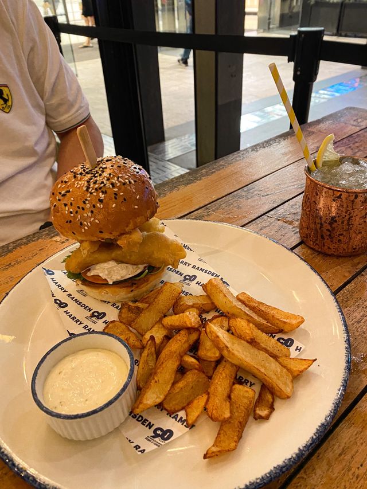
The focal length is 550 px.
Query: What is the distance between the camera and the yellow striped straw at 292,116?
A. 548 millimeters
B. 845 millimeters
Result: A.
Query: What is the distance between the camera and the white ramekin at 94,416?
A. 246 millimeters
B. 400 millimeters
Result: B.
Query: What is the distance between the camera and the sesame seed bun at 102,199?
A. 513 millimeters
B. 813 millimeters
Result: A.
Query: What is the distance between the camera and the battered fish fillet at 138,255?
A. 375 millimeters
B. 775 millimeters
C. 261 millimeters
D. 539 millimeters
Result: D.
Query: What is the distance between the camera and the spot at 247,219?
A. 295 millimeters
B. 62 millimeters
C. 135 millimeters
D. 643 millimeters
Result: D.
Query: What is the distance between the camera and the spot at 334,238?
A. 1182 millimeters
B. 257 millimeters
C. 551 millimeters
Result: C.
